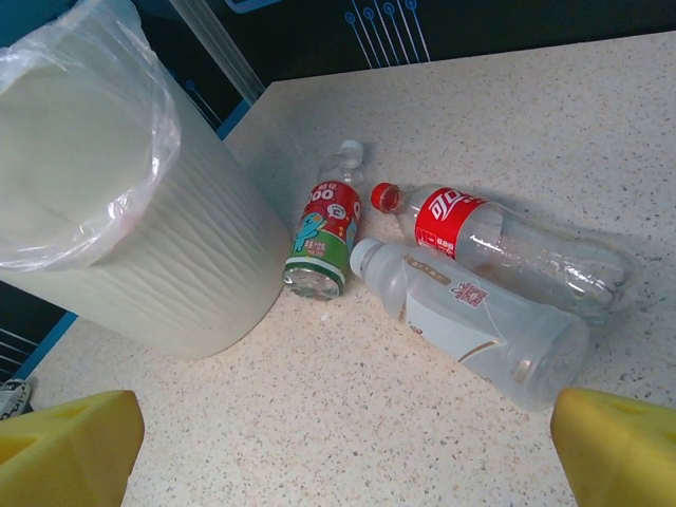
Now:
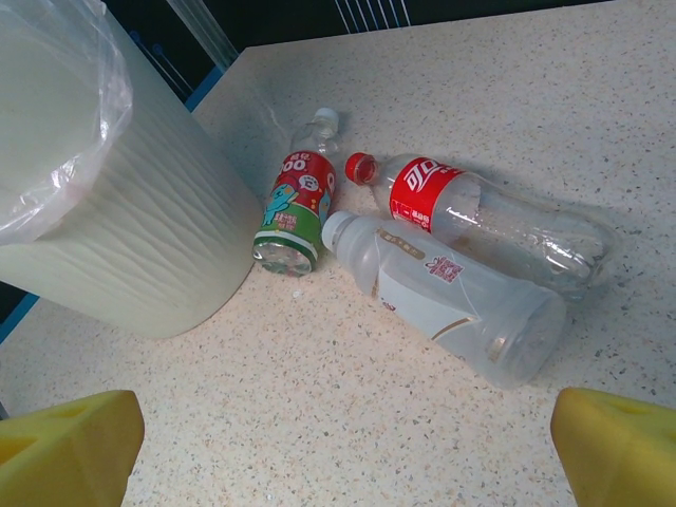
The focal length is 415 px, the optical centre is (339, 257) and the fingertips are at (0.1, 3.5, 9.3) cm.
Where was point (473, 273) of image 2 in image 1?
[498, 298]
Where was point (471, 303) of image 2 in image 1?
[496, 327]
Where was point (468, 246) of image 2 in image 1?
[491, 272]
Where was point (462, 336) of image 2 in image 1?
[488, 358]
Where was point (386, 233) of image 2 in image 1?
[412, 260]
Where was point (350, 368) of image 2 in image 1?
[377, 389]
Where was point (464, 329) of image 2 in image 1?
[490, 351]
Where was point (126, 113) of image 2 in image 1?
[175, 150]
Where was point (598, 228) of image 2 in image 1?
[618, 255]
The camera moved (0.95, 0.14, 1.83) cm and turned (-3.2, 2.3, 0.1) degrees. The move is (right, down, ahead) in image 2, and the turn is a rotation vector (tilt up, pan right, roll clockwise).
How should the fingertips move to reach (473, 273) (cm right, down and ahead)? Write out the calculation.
In image 1: (498, 298)
Lens distortion: small
Without the rotation = (498, 298) rotated by (3.2, -2.3, -0.1) degrees = (479, 274)
Disparity in x = 479 - 473 = 6 px, too small to triangulate
Depth: about 26.2 cm
Right of the camera = (x - centre x) * depth / focal length = (473 - 339) * 26.2 / 415 = 8.5 cm
Down from the camera = (y - centre y) * depth / focal length = (273 - 257) * 26.2 / 415 = 1.0 cm
Offset = (right, down, depth) - fingertips = (8.5, 1.0, 26.2) - (0.1, 3.5, 9.3) = (8.4, -2.5, 16.9) cm
Between the fingers? no
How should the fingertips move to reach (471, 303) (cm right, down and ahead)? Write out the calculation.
In image 1: (496, 327)
Lens distortion: small
Without the rotation = (496, 327) rotated by (3.2, -2.3, -0.1) degrees = (476, 302)
Disparity in x = 476 - 471 = 5 px, too small to triangulate
Depth: about 25.1 cm
Right of the camera = (x - centre x) * depth / focal length = (471 - 339) * 25.1 / 415 = 8.0 cm
Down from the camera = (y - centre y) * depth / focal length = (303 - 257) * 25.1 / 415 = 2.8 cm
Offset = (right, down, depth) - fingertips = (8.0, 2.8, 25.1) - (0.1, 3.5, 9.3) = (7.9, -0.7, 15.8) cm
Between the fingers? no
